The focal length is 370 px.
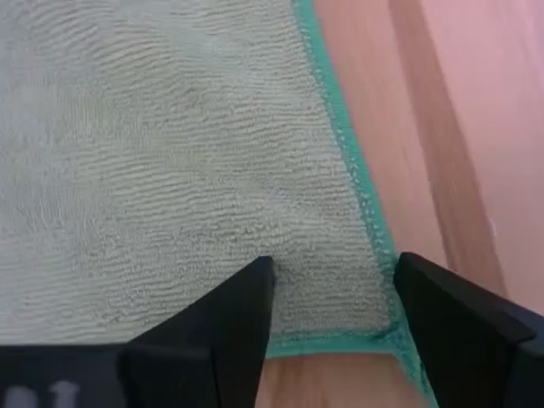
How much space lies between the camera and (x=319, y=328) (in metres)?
0.106

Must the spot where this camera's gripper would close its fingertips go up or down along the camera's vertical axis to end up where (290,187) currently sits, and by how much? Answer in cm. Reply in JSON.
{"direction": "up", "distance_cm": 2.5}

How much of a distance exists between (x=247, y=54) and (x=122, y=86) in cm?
4.1

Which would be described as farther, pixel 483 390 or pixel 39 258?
pixel 39 258

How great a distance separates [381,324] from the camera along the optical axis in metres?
0.103

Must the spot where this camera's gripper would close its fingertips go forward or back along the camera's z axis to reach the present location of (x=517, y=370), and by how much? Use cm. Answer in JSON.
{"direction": "back", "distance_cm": 5.5}

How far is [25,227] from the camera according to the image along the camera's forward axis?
12.1 centimetres

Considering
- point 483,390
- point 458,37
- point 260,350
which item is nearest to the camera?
point 483,390

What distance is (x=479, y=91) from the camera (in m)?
0.107

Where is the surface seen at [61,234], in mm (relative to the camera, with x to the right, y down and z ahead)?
(-66, 9, 120)

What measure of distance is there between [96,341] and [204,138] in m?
0.071

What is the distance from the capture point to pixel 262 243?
4.31 inches

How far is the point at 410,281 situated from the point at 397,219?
2.1 cm

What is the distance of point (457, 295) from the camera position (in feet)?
0.240

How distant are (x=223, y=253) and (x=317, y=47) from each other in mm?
70

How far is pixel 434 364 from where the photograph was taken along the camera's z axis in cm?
8.1

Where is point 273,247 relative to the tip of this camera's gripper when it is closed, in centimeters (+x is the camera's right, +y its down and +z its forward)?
(-1.8, -0.7, 0.1)

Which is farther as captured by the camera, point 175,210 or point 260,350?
point 175,210

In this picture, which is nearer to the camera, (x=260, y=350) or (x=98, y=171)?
(x=260, y=350)

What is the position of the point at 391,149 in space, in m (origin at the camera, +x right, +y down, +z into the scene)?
(0.036, -0.017, 0.109)

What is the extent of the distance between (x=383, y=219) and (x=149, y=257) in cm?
7.2

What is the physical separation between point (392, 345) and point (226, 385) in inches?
2.29

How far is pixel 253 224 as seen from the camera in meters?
0.110

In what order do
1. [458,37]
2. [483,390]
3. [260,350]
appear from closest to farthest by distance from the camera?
[483,390]
[260,350]
[458,37]

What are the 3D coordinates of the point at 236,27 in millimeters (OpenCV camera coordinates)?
(-11, -56, 119)

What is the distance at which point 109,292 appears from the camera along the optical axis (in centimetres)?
11.6

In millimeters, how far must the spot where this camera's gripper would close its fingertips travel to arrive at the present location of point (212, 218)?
40
